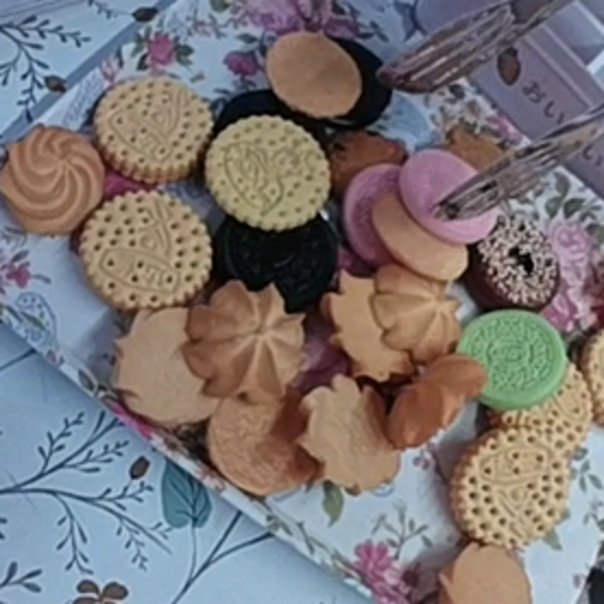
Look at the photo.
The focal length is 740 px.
Find the floral tray at (387, 541) in the image. Is the golden cookie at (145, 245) to the right or left of it?
Left.
Tell me if the golden cookie is up or down from the floral tray at (387, 541) in this photo.
Up.
Is the golden cookie less broad than 7 centimeters?
Yep.
